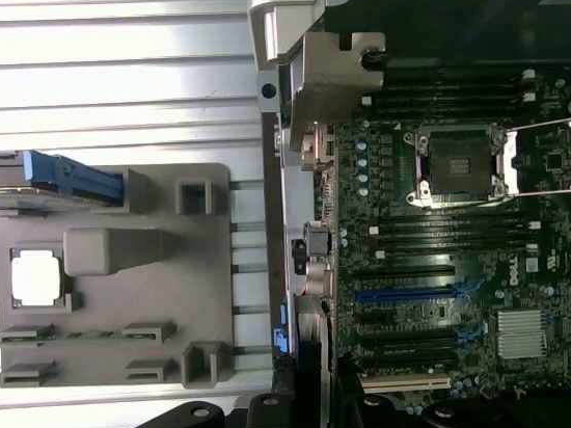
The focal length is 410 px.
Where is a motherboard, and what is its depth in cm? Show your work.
Location: (461, 198)
Opposite edges: (462, 71), (467, 395)
Apparent span = sqrt((467 - 462)^2 + (395 - 71)^2) = 324 px
True span ≈ 30.1 cm
Distance from the camera = focal length * true span / apparent span = 410 * 30.1 / 324 = 38.1 cm
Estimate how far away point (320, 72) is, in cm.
11.9
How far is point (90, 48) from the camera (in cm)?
38.4
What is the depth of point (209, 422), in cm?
9.5
